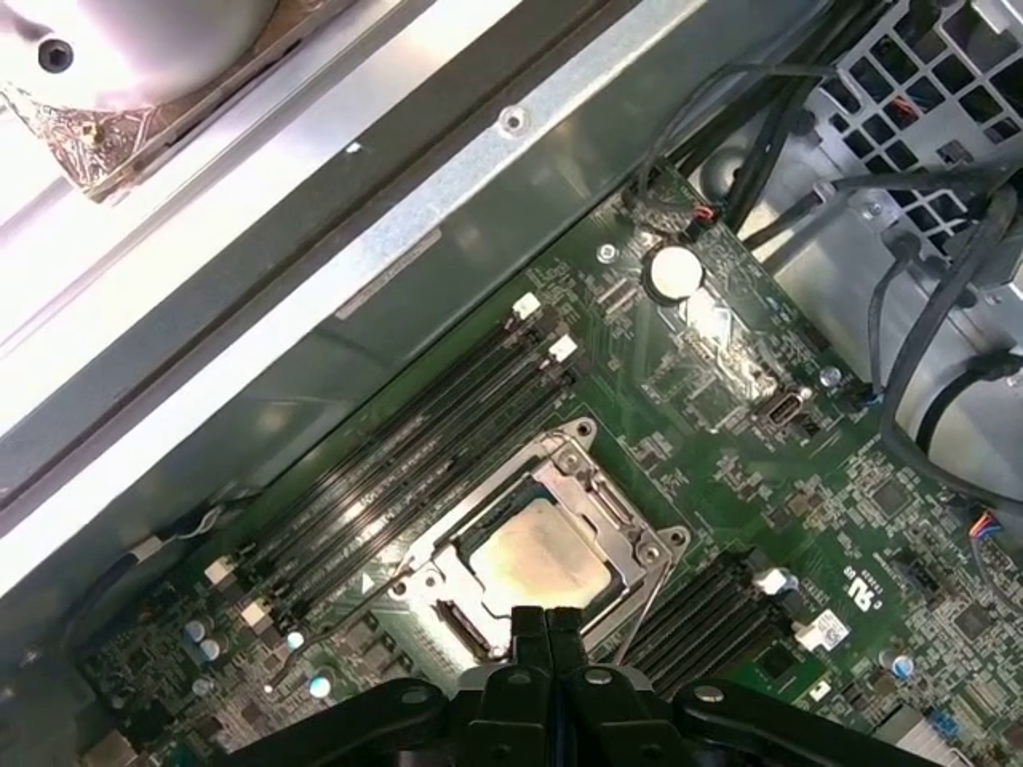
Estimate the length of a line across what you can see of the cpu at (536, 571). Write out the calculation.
Physical size ≈ 4.2 cm
Edge pixels: (492, 610), (578, 536)
Size in pixels = √((578 − 492)² + (610 − 536)²) = 113 px
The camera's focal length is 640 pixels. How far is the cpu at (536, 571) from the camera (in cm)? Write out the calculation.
Depth = focal length × physical size ÷ size in pixels = 640 × 4.2 ÷ 113 = 23.8 cm
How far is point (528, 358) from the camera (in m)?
0.244
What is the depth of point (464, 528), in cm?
24.1
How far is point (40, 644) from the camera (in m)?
0.188
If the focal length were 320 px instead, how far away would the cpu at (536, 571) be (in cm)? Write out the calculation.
Depth = focal length × physical size ÷ size in pixels = 320 × 4.2 ÷ 113 = 11.9 cm
